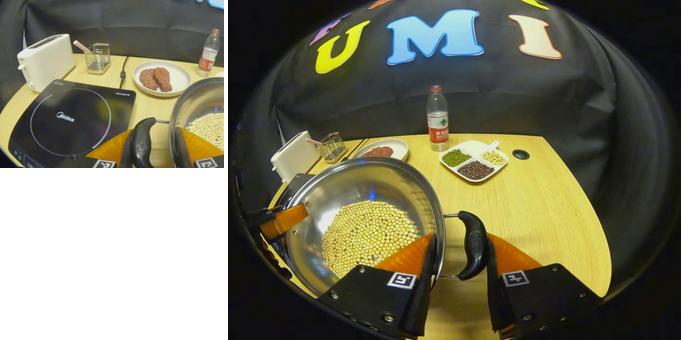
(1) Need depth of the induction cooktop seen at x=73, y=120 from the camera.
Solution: 25.1 centimeters
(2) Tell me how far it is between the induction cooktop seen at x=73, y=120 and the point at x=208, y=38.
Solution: 56.1 centimeters
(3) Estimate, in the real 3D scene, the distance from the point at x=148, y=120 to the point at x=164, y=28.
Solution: 54.1 centimeters
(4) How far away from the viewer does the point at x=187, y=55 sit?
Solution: 52.0 centimeters
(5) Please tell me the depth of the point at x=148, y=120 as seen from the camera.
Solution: 13.2 centimeters
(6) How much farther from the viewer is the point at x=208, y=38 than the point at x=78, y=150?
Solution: 15.0 centimeters
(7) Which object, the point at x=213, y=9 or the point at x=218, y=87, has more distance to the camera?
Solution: The point at x=213, y=9
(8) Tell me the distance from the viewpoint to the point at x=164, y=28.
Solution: 49.1 centimeters
